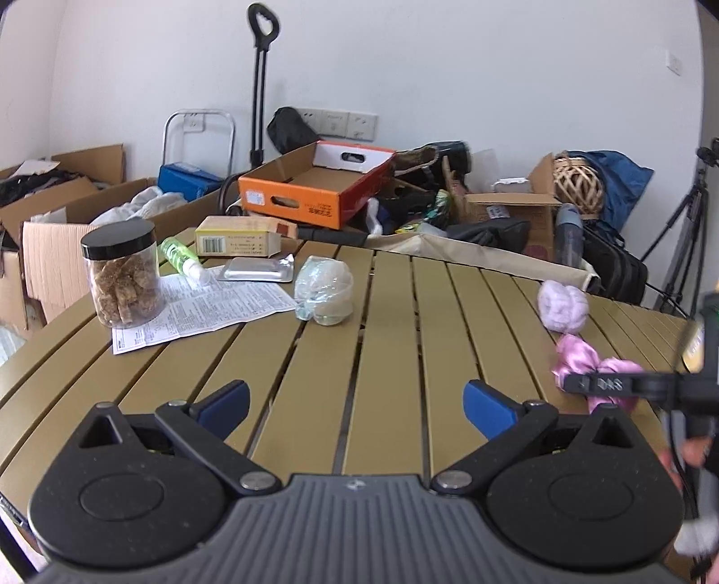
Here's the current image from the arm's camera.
Find the distance between the printed leaflet at (197,310) and the jar at (122,278). Give it in centimetres. Format: JSON
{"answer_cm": 9.2}
Compare the depth of the carton at (242,238) and the printed leaflet at (197,310); which is closer to the camera? Format: JSON
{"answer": "printed leaflet"}
Depth to the foil blister pack at (256,269), please. Give it in centimetres. Format: JSON
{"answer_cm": 41.8}
Estimate, in the real 3D scene, the distance from the foil blister pack at (256,269) to the green bottle at (179,256). Give it in centimetres. Format: JSON
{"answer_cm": 10.7}
What depth would a depth sensor at the camera report for the green bottle at (179,256) (centimetres)? Format: JSON
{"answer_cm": 39.5}
